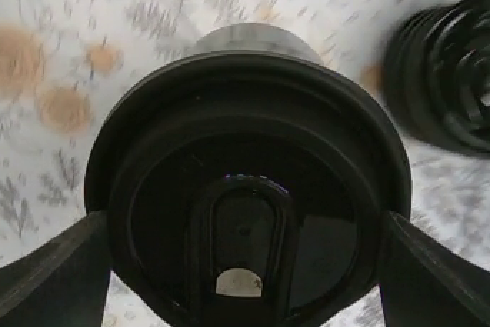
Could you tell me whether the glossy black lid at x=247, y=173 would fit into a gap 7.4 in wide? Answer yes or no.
yes
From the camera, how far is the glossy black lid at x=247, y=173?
It's roughly 14.2 cm from the lens.
